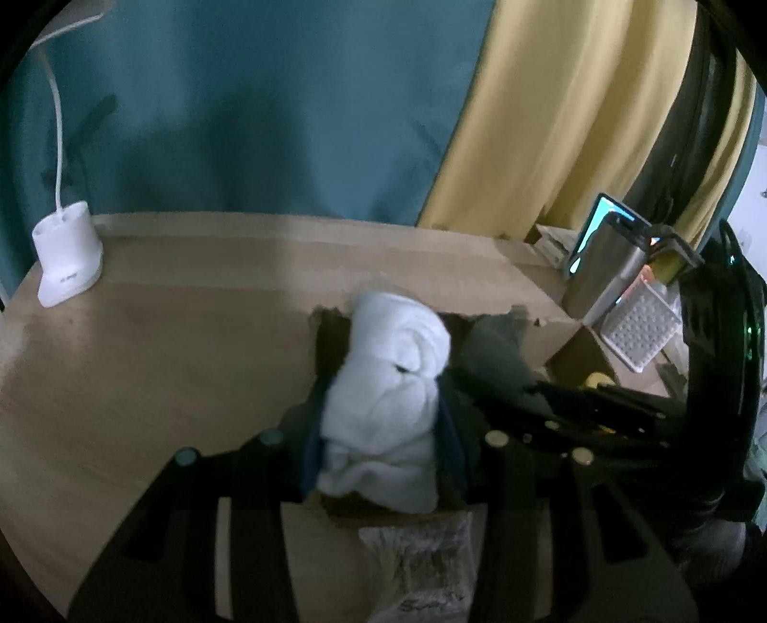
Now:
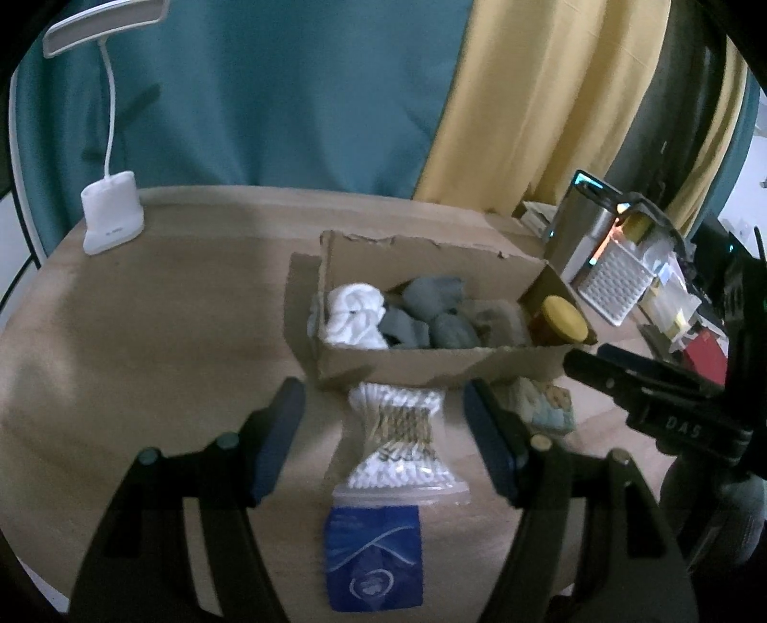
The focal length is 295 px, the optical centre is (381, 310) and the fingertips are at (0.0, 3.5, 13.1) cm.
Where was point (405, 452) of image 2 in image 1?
[430, 599]
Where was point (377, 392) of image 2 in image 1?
[395, 538]
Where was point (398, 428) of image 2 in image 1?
[421, 575]
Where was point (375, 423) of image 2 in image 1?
[394, 572]
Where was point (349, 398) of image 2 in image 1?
[361, 535]
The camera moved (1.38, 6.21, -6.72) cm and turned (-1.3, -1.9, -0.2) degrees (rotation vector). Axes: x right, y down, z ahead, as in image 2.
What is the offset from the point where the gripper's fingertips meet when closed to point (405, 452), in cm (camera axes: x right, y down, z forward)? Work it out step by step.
In image 1: (430, 599)
Lens distortion: too large to triangulate
Depth by eye ≈ 16.5 cm
Right of the camera ≈ 1.5 cm
Down from the camera ≈ 8.7 cm
Offset = (right, down, depth) − fingertips = (1.5, 8.7, 16.5) − (0.0, 3.5, 13.1) = (1.5, 5.2, 3.4) cm
Between the fingers? no
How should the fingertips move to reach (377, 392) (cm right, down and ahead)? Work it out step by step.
In image 1: (395, 538)
Lens distortion: too large to triangulate
Depth by eye ≈ 19.4 cm
Right of the camera ≈ -0.2 cm
Down from the camera ≈ 5.6 cm
Offset = (right, down, depth) − fingertips = (-0.2, 5.6, 19.4) − (0.0, 3.5, 13.1) = (-0.2, 2.1, 6.3) cm
Between the fingers? no
